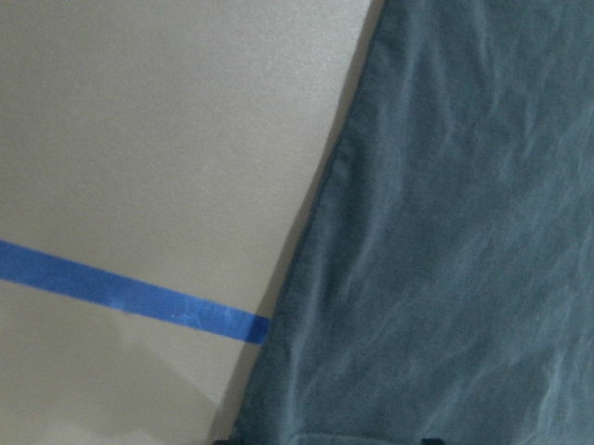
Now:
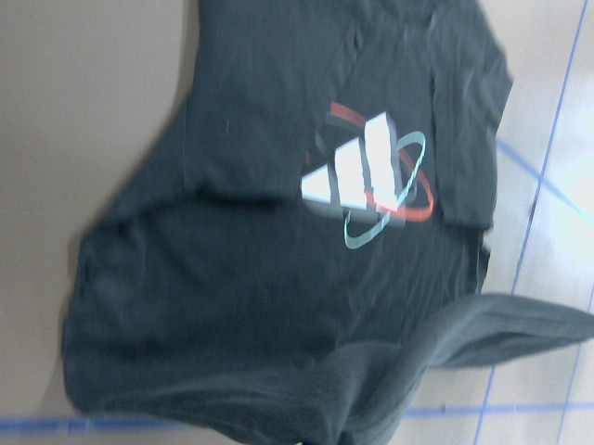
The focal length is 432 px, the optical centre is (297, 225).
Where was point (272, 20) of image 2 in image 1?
out of view
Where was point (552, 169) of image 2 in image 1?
out of view
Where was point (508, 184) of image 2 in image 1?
out of view
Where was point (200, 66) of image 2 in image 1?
out of view
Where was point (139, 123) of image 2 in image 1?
out of view
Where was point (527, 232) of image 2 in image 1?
out of view
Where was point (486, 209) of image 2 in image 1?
out of view
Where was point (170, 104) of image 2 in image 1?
out of view
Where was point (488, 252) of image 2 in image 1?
out of view
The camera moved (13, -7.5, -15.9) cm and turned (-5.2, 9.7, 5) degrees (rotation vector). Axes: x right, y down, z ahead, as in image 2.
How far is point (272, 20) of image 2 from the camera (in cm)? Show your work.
Same point in image 1: out of view, so can't triangulate
Estimated depth ≈ 35.7 cm
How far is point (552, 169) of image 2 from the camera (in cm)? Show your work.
Same point in image 1: out of view, so can't triangulate
Estimated depth ≈ 72.8 cm
